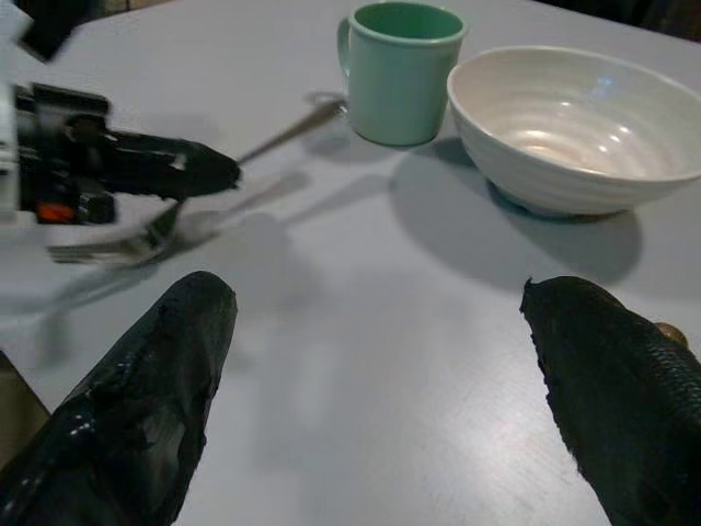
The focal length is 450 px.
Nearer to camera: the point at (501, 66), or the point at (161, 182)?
Closer: the point at (161, 182)

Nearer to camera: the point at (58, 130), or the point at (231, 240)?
Closer: the point at (58, 130)

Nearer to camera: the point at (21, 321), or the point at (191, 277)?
Closer: the point at (191, 277)

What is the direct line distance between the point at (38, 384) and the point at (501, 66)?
34.0 cm or so.

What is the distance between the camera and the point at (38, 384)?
Maybe 20.5 cm.

